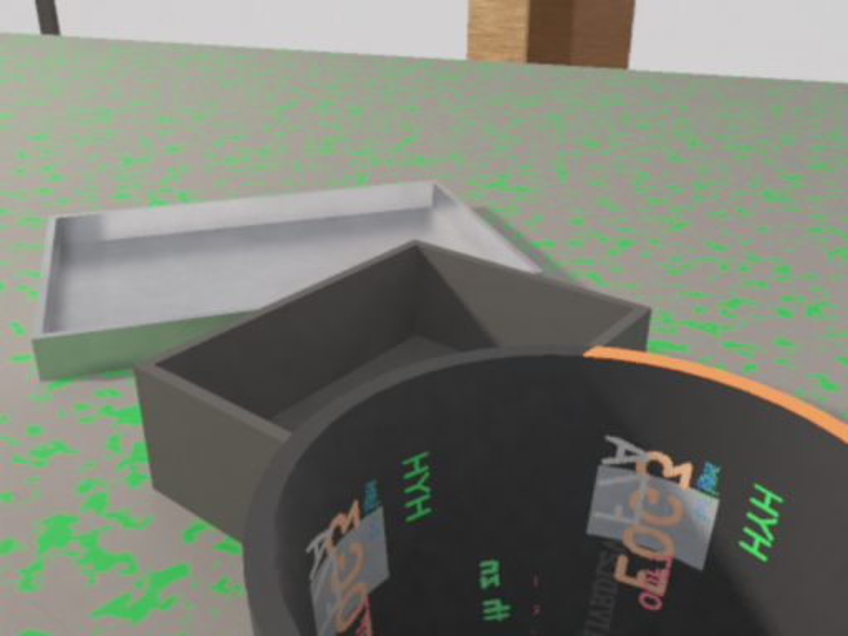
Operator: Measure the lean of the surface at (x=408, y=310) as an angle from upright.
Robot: 0°
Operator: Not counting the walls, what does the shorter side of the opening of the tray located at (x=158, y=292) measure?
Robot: 0.13 m
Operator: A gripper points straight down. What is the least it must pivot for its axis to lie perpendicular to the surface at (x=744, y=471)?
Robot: 86°
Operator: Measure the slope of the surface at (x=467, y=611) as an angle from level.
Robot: 83°
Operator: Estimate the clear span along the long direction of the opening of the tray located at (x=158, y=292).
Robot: 0.20 m
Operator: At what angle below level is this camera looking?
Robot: 26°
